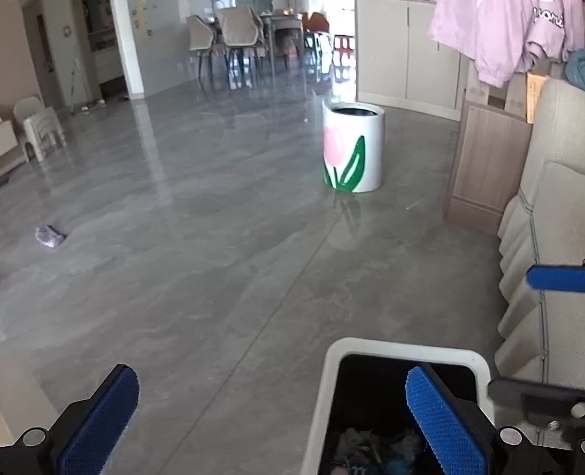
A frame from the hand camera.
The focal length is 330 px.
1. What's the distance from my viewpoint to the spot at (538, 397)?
9.5 cm
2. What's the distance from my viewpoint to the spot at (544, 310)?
44.0 cm
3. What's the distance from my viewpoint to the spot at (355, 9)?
185.7 cm
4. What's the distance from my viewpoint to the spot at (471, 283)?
79.9 cm
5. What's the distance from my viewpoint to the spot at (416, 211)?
108.5 cm
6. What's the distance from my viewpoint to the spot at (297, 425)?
53.8 cm
